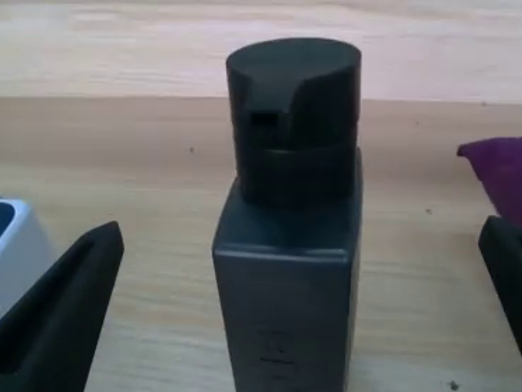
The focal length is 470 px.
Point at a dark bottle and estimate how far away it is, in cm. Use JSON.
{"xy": [289, 269], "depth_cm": 10.2}
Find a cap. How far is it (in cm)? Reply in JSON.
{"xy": [293, 105], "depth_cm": 9.4}
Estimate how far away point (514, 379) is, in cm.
18.9
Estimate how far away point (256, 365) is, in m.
0.128
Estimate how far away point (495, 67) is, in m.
0.379
